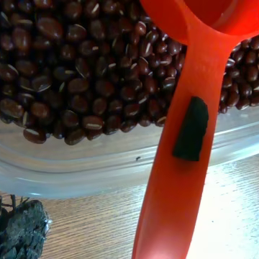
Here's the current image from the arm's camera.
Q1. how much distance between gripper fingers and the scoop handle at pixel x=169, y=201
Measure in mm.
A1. 28mm.

